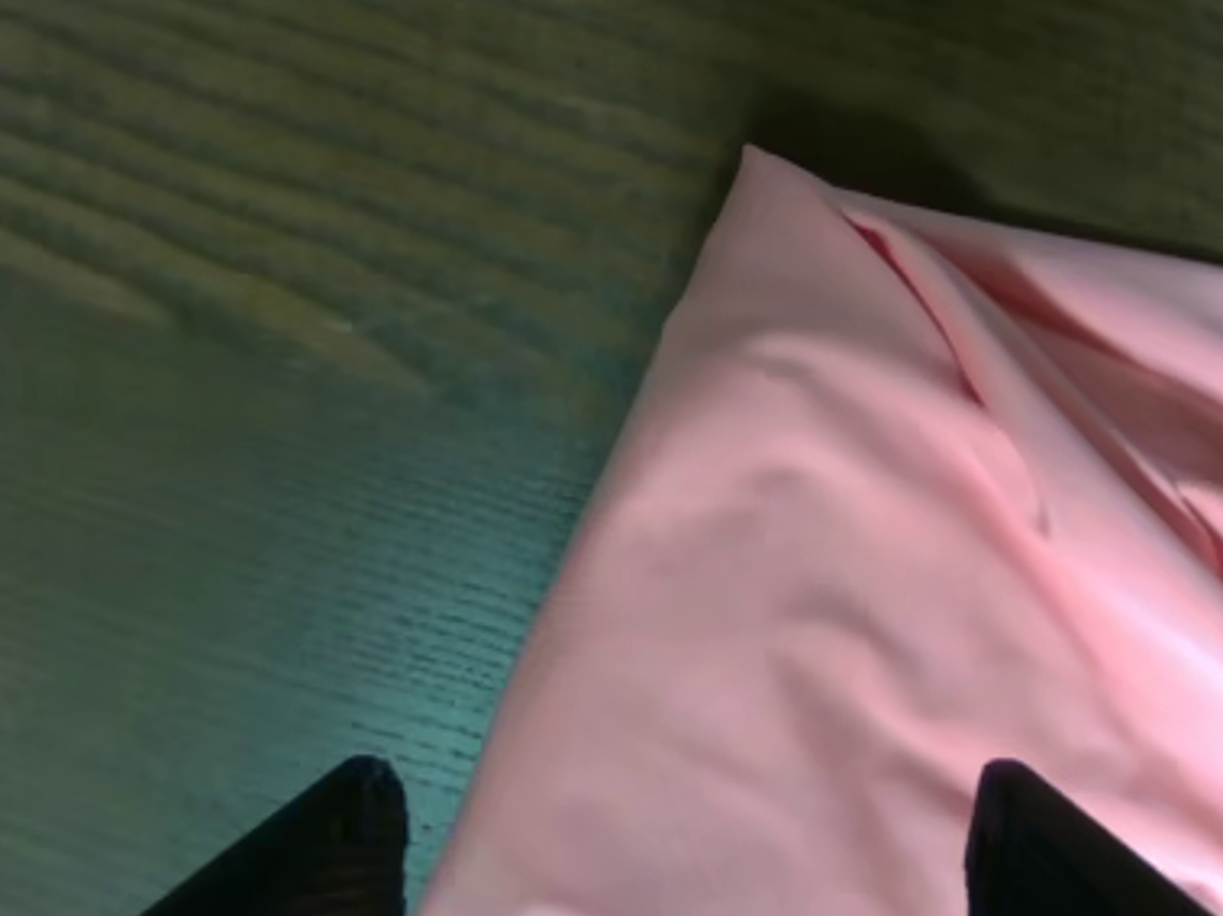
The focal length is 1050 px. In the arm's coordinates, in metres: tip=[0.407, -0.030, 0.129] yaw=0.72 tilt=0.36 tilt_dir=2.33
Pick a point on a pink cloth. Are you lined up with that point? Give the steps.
Pink cloth: at (1195, 533)
Going straight down, the gripper lands at: (675, 567)
Offset right in the picture: about 0.102 m
Offset up in the picture: about 0.007 m
Picture right, in the arm's axes = (cos(yaw), sin(yaw)) = (cos(0.72), sin(0.72)) = (0.752, 0.659)
Picture up, in the arm's axes = (-sin(yaw), cos(yaw)) = (-0.659, 0.752)
Move = offset right * picture right + offset up * picture up = 0.102 * (0.752, 0.659) + 0.007 * (-0.659, 0.752) = (0.072, 0.072) m
Goal = tip + move = (0.407, -0.030) + (0.072, 0.072) = (0.479, 0.042) m
Length of the move = sqrt(0.072^2 + 0.072^2) = 0.102 m
Lined up (within 0.02 m)? 0.102 >= 0.02, so no
